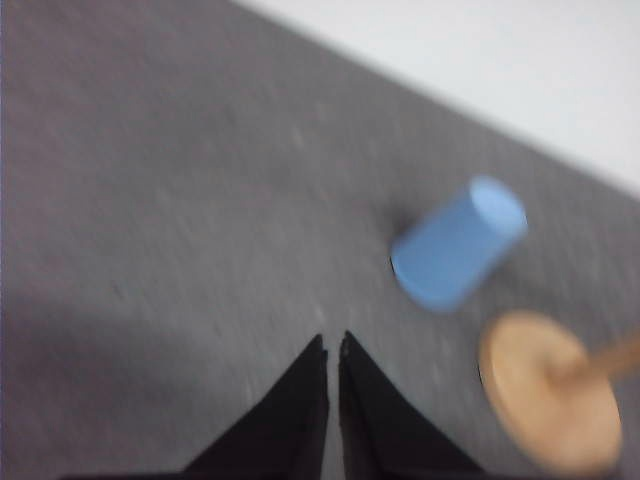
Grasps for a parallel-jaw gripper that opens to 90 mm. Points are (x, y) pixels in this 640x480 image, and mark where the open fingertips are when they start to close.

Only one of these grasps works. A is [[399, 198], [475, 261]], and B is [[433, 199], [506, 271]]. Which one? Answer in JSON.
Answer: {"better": "B", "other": "slips"}

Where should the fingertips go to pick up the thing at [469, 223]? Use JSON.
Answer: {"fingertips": [[437, 198], [509, 262]]}

